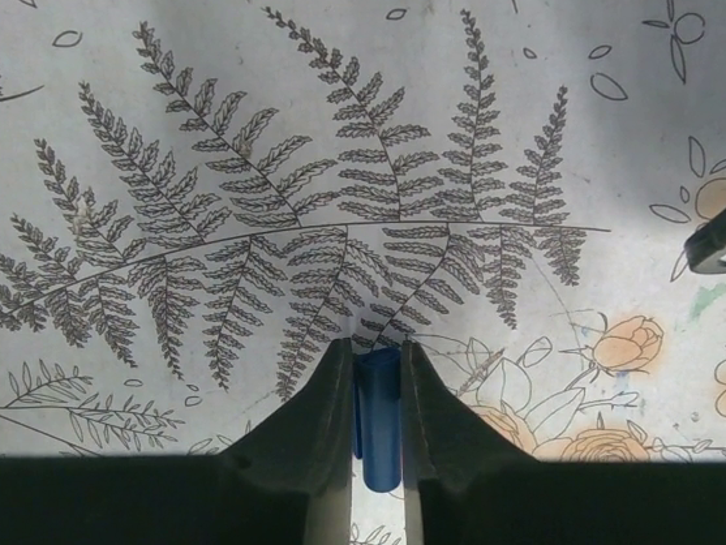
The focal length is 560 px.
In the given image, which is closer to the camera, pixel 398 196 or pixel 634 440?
pixel 398 196

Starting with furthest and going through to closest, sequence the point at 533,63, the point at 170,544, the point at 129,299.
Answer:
the point at 129,299, the point at 533,63, the point at 170,544

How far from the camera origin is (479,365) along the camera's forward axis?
0.497 ft

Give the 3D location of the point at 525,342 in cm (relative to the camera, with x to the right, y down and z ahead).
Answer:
(4.4, 1.9, 14.9)

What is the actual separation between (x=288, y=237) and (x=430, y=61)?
0.05 meters

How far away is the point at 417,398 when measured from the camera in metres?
0.10

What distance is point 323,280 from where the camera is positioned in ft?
0.47

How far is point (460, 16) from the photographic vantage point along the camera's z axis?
12.2cm

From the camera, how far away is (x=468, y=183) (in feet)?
0.44

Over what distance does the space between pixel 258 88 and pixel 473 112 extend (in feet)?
0.16

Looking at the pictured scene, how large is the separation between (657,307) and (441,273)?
5.9 centimetres

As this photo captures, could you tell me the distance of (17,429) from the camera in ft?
0.54

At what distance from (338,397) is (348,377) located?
0.01 m

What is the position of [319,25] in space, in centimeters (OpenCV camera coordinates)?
(-0.9, -5.4, 12.4)

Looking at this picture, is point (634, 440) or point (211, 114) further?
point (634, 440)

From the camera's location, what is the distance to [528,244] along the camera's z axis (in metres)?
0.14

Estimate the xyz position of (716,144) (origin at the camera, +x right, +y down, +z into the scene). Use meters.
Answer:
(0.084, -0.031, 0.129)

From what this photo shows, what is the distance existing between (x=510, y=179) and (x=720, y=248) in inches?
1.99

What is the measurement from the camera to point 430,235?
13.9 centimetres

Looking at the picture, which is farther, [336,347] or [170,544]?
[336,347]

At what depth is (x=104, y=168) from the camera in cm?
13.7

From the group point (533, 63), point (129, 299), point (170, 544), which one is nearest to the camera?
point (170, 544)

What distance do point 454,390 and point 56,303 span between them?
108mm
